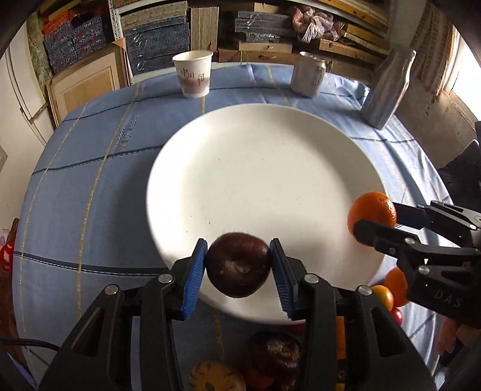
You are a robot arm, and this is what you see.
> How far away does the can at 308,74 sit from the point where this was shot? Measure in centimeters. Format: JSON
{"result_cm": 28.0}
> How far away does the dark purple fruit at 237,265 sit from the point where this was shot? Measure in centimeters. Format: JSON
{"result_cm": 10.2}
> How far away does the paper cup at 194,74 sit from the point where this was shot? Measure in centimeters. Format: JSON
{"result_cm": 25.9}
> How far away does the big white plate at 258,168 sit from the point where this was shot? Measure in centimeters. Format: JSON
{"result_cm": 20.7}
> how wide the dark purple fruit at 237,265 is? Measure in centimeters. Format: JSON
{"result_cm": 3.9}
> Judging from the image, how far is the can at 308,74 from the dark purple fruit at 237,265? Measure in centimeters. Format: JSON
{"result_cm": 35.7}
